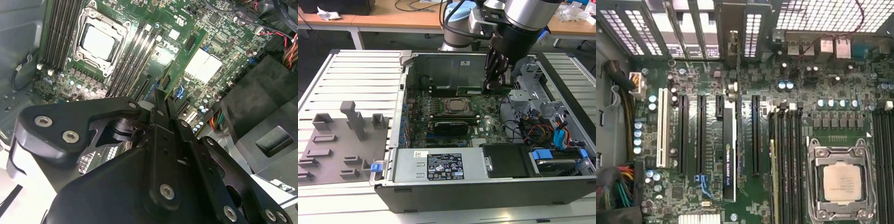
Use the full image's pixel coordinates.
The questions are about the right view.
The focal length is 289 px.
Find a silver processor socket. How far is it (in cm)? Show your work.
Location: (843, 183)
Opposite edges: (840, 147), (842, 220)
Span in pixels = √((842 - 840)² + (220 - 147)²) = 73 px
Real span ≈ 8.3 cm
Depth = focal length × real span / span in pixels = 289 × 8.3 / 73 = 32.9 cm
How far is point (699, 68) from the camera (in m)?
0.333
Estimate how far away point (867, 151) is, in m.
0.334
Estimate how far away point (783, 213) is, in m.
0.316
